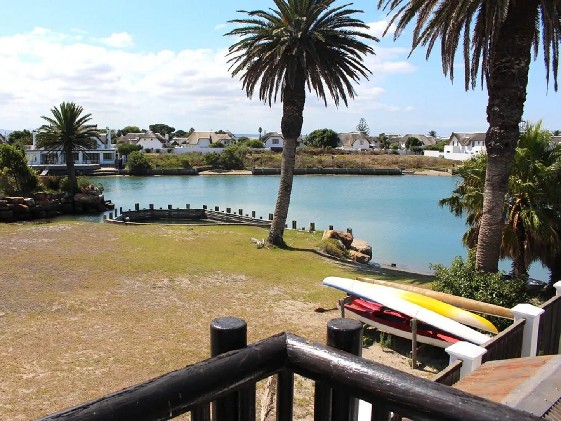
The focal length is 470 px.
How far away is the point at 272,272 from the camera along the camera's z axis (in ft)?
57.5

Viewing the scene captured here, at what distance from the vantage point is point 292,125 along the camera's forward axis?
70.9ft

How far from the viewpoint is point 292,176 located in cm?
2200

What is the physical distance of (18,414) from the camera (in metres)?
7.46

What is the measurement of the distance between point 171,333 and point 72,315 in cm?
297

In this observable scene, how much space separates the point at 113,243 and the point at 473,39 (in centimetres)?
1634

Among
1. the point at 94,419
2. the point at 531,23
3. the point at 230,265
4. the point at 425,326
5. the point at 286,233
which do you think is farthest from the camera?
the point at 286,233

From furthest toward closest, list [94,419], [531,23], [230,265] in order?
[230,265]
[531,23]
[94,419]

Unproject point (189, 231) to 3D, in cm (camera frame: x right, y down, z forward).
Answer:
(-487, 113, 2494)

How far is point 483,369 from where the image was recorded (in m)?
5.46

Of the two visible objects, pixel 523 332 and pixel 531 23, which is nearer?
pixel 523 332

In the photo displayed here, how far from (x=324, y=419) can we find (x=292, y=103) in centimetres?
2053

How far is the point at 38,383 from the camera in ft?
28.1

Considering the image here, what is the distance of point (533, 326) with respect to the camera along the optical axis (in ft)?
25.7

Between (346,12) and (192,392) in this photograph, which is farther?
(346,12)

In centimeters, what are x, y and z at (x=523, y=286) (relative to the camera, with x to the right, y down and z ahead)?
(633, 197, 1214)

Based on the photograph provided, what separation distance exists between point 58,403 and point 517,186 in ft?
46.1

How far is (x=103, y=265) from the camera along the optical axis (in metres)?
17.1

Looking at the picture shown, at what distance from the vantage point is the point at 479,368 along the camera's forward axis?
5.59m

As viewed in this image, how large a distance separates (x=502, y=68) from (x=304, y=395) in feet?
33.9

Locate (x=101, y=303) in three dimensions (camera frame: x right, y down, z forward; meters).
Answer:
(-5.03, 2.61, 13.08)

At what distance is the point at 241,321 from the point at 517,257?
15.3 meters

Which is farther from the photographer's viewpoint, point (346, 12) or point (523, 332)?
point (346, 12)
